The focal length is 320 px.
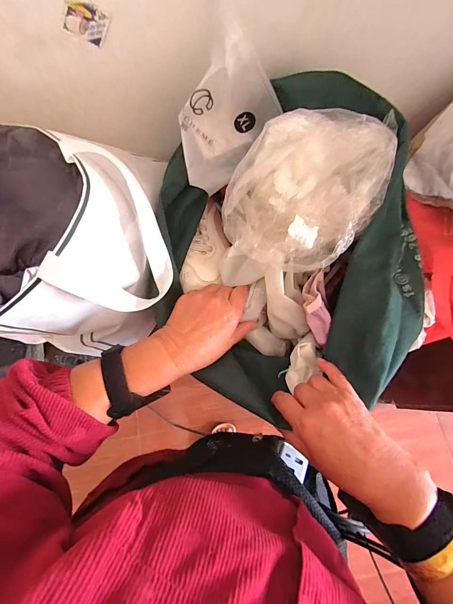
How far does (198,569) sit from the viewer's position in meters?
0.203

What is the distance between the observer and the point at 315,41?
0.435 metres

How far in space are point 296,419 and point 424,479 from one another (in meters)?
0.112

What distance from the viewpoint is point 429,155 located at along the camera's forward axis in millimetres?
490

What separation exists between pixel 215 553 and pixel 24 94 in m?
0.576

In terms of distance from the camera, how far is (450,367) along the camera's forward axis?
1089 mm

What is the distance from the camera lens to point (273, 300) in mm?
363

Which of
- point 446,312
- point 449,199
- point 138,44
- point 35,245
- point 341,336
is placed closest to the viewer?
point 35,245

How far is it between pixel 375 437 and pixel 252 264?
0.219 m

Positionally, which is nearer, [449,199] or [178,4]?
[178,4]

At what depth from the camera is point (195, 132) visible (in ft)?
1.331

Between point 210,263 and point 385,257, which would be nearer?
point 385,257

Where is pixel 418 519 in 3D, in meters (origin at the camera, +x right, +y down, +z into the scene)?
(0.152, 0.172, 0.250)

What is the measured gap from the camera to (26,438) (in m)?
0.276

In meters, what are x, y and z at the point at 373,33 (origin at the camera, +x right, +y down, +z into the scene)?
(0.202, -0.369, 0.434)

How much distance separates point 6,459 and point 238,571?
19.5 cm

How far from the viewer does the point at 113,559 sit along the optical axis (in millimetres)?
190

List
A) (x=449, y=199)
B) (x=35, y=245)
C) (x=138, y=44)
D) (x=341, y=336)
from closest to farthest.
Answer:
(x=35, y=245)
(x=341, y=336)
(x=138, y=44)
(x=449, y=199)

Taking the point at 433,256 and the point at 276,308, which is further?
the point at 433,256

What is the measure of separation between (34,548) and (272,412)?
0.228m

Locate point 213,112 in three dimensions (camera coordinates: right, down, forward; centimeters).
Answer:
(-1.7, -24.5, 40.7)

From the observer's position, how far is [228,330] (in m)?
0.351

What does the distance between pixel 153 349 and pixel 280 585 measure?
21.9cm
